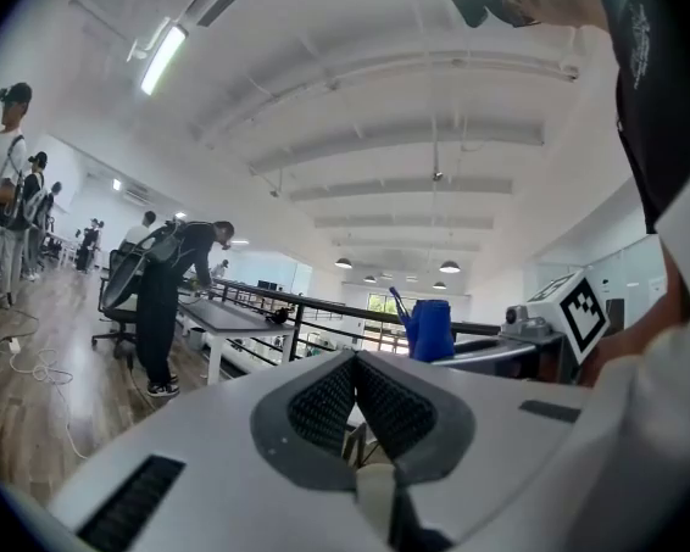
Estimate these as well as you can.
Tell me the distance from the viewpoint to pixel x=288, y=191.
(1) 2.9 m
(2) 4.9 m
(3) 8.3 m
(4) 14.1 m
(2)
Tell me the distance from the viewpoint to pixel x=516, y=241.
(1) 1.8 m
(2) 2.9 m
(2)
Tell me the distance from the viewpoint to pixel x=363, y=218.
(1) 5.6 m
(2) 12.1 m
(1)
